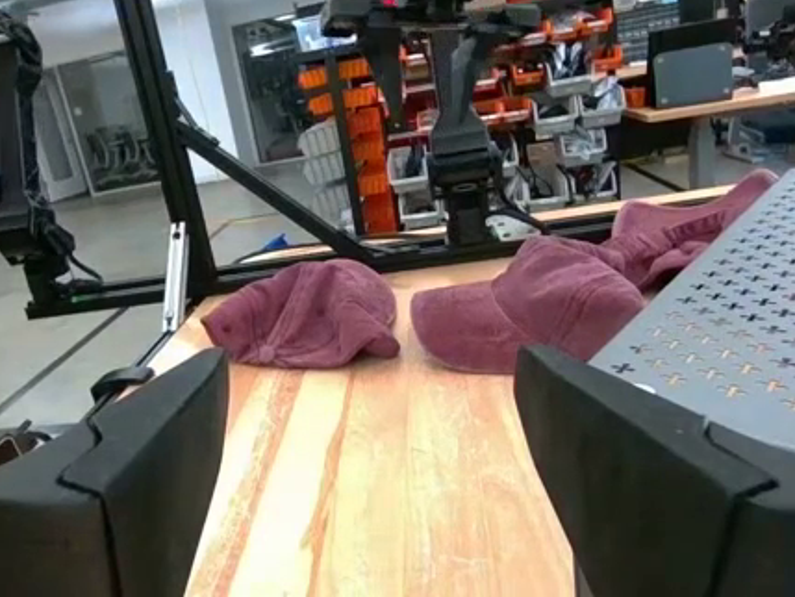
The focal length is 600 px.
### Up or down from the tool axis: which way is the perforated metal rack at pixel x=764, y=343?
It's down.

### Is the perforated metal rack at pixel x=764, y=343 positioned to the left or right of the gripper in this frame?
Going by the photo, right.

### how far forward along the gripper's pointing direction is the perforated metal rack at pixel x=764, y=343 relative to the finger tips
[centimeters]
Approx. 8.8 centimeters.

